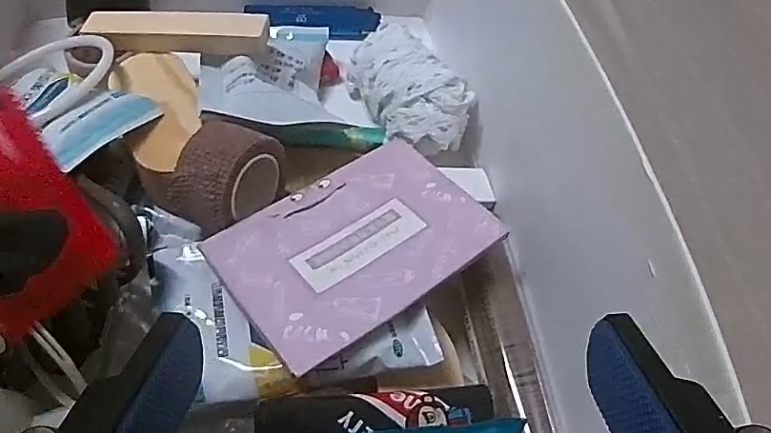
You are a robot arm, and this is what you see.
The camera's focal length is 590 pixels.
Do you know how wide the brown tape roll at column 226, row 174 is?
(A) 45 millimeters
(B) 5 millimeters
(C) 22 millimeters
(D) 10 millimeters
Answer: (A) 45 millimeters
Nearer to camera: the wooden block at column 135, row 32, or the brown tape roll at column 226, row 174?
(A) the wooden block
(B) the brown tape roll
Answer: (B) the brown tape roll
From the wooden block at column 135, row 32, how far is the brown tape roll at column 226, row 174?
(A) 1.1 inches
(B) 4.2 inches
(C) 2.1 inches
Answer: (B) 4.2 inches
